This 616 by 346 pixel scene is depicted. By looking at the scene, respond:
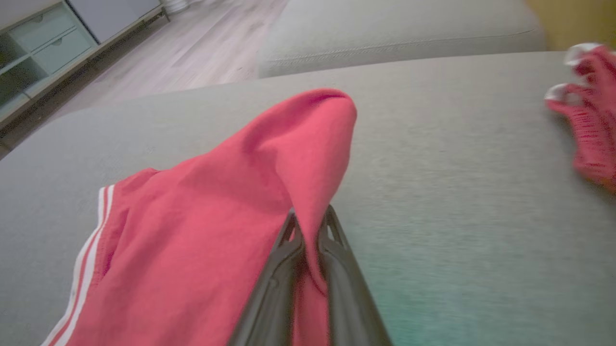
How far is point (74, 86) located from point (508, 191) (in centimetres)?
268.2

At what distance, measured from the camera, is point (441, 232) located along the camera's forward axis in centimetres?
14.4

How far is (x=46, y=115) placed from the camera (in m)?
1.521

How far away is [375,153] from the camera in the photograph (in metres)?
0.190

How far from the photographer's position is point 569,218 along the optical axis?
13.5 centimetres

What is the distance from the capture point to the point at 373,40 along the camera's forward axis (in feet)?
1.372

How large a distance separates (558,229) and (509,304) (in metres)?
0.058

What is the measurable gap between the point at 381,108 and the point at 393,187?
0.315 ft

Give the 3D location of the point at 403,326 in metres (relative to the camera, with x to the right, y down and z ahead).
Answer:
(0.049, 0.070, 0.121)

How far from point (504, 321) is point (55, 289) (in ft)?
1.013

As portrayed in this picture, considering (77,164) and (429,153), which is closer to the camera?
(429,153)

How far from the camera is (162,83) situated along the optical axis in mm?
1391

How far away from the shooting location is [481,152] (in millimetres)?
174

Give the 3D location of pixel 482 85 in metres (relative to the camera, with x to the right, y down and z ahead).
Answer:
(0.170, -0.104, 0.226)

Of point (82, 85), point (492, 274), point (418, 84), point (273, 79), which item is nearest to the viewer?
point (492, 274)

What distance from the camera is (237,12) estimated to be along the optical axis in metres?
2.059

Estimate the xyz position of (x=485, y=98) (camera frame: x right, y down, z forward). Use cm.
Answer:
(16.1, -8.5, 21.1)

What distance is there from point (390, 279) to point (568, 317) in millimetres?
87

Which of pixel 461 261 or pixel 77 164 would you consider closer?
pixel 461 261

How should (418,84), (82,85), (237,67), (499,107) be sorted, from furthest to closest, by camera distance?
(82,85) → (237,67) → (418,84) → (499,107)

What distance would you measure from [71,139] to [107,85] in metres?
1.765

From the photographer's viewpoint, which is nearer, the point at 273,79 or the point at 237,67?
the point at 273,79

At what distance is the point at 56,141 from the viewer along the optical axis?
1.157 feet
